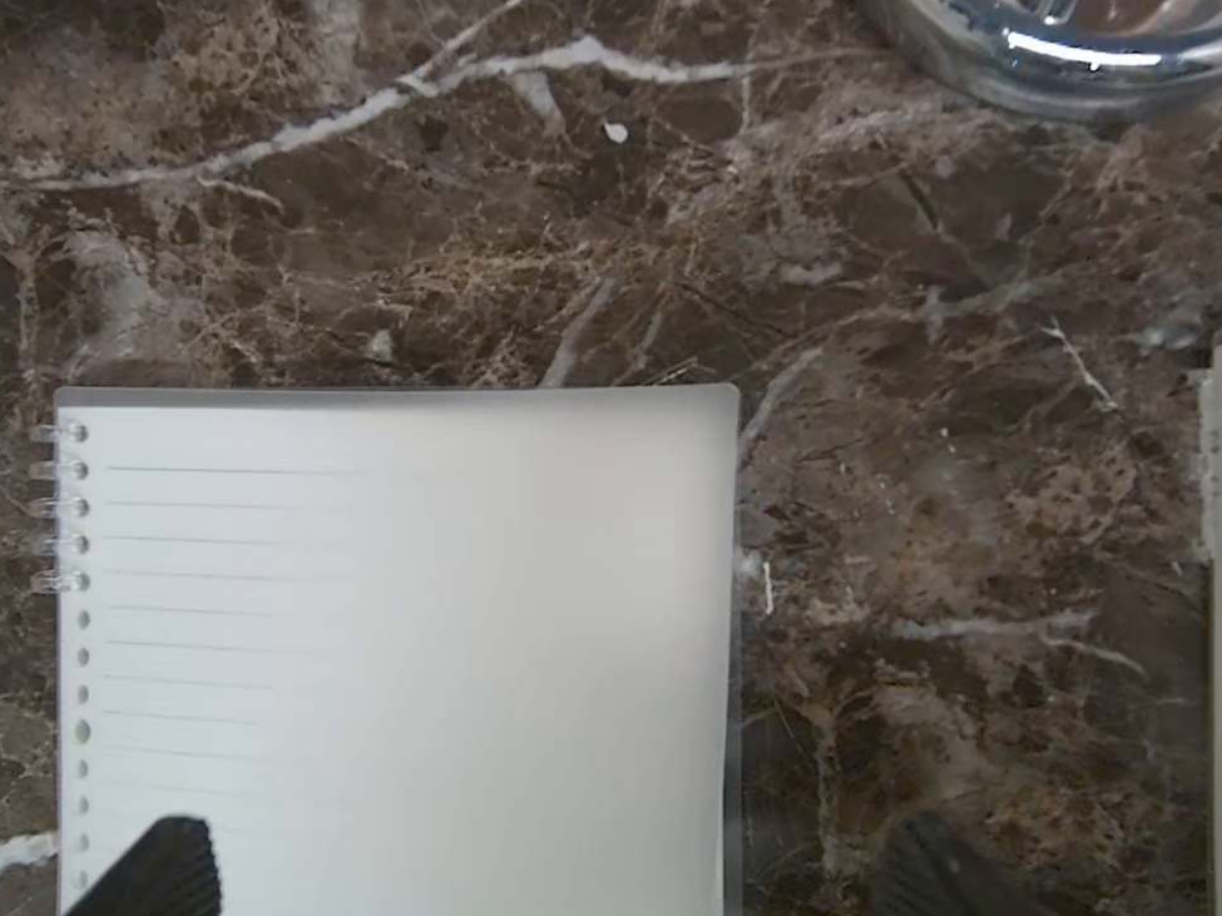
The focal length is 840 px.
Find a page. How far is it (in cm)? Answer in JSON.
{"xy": [399, 614], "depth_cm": 22.4}
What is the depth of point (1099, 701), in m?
0.21
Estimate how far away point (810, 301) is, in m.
0.22
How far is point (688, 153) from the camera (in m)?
0.22
